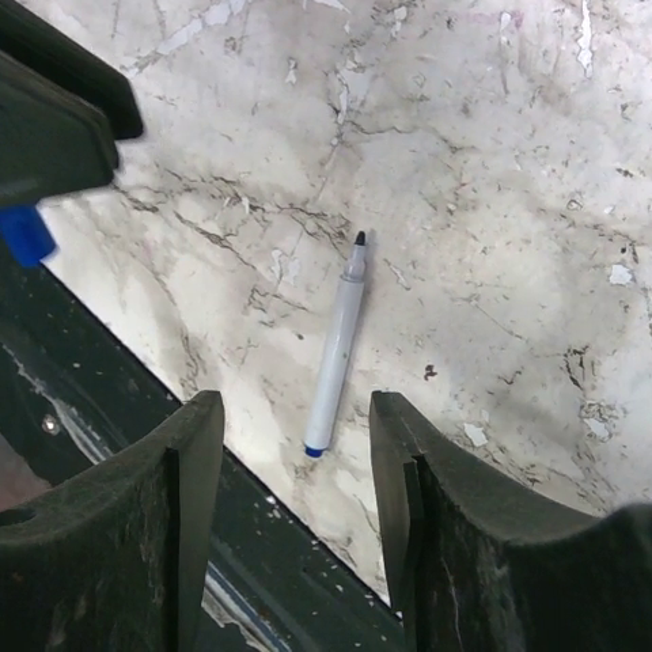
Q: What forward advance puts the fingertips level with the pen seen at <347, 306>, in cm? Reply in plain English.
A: 5.6 centimetres.
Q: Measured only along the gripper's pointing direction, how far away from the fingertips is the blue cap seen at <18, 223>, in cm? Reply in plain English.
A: Still 1.5 centimetres.
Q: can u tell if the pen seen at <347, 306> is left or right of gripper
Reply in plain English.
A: For the pen seen at <347, 306>, it's right.
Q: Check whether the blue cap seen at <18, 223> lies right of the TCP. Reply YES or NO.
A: NO.
